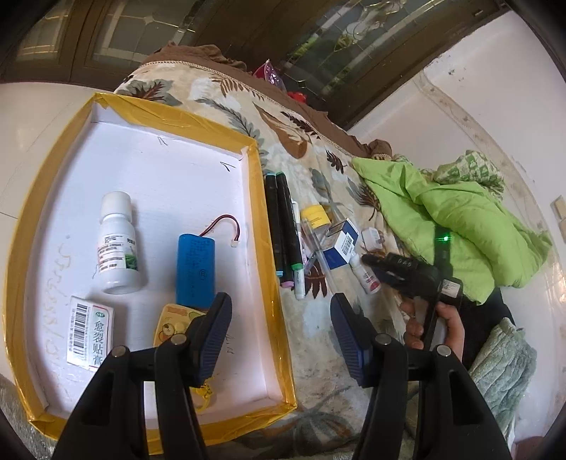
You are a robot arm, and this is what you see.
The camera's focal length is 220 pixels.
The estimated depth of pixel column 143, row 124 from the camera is 19.1 cm.
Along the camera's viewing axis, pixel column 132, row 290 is 13.2 cm out.
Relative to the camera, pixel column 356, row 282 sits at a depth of 33.6 cm.
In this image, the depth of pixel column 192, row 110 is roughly 26.4 cm.
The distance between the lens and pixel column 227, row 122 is 29.0 cm.
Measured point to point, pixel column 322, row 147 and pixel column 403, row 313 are 41.3 cm apart.
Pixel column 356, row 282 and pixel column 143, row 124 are 37.9 cm apart.
